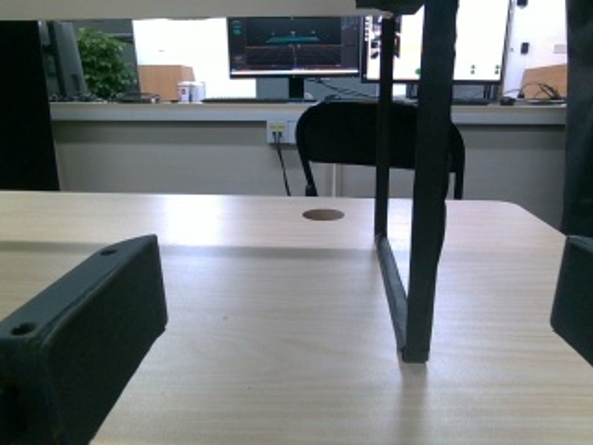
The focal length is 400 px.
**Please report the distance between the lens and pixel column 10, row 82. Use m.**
1.35 meters

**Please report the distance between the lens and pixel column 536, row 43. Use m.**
3.19 meters

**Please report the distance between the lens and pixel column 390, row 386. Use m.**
0.19 meters

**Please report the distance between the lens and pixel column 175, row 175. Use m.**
1.69 meters

